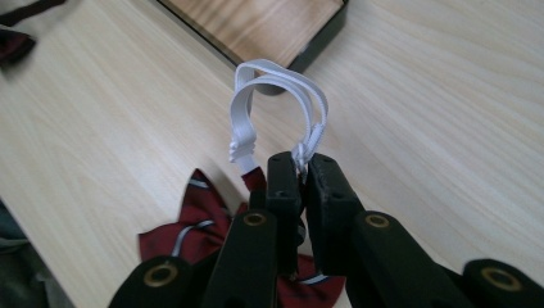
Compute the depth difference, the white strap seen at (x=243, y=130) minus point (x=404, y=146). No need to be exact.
about -0.06 m
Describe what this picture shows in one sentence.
A black gripper holds the looped white strap of a dark red, striped bow tie above a light wood-grain table, with a wood-topped, dark-edged object nearby.
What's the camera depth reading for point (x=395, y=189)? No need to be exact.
about 0.20 m
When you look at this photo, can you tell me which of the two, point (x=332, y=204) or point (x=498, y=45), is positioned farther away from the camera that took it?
point (x=498, y=45)
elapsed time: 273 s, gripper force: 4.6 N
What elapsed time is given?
273 s
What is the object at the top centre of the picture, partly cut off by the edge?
It is a box-like object with a wood-grain surface and a dark rim.
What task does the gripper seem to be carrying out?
It seems to be picking up or handling a bow tie by its strap.
